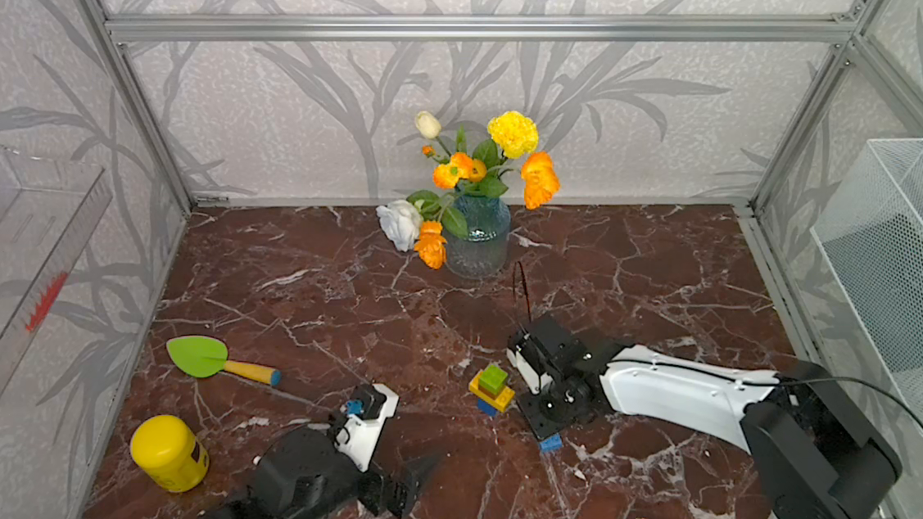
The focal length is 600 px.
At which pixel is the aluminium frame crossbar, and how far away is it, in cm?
(114, 31), 95.0 cm
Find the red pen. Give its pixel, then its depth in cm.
(43, 304), 68.0 cm
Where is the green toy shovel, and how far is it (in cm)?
(197, 356), 100.4 cm
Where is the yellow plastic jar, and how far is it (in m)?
(165, 447), 0.799 m
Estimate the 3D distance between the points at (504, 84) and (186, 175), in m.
0.66
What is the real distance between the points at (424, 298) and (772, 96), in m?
0.73
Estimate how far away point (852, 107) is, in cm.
100.7
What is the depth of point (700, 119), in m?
1.13
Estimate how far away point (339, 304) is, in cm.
108.1
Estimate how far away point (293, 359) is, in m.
1.00
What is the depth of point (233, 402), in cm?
96.0
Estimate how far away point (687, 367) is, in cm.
59.3
